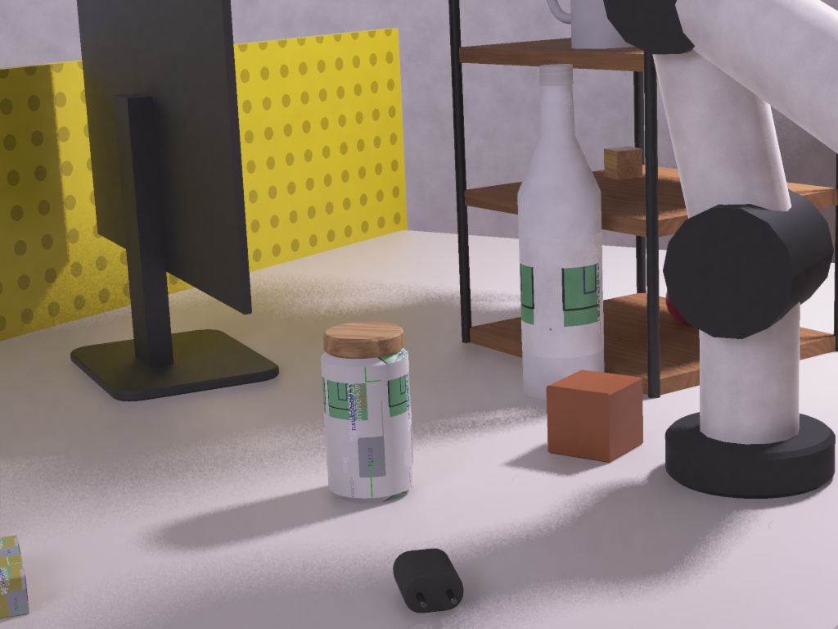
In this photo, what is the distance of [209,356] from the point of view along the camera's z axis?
1625 millimetres

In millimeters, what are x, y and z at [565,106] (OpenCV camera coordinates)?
(130, -185, 1410)

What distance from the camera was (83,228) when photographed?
1.868 m

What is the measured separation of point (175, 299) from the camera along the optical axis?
196.4 centimetres

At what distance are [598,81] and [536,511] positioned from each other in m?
2.784

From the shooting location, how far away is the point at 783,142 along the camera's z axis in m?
4.020

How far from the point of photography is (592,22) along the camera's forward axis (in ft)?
4.858

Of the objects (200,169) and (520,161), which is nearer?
(200,169)

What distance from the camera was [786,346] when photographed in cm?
117.0

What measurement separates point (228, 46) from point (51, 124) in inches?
21.77

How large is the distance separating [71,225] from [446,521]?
86.1 centimetres

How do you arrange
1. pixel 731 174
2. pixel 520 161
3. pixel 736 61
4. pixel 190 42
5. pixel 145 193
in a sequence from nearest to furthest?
pixel 736 61 < pixel 731 174 < pixel 190 42 < pixel 145 193 < pixel 520 161

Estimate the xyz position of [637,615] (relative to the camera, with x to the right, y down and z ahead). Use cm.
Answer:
(13.4, 18.5, 97.2)

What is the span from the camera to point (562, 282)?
1421 mm

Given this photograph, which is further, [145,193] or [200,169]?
[145,193]

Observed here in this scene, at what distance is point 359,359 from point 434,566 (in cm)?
22.0

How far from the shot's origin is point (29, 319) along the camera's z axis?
5.950 feet
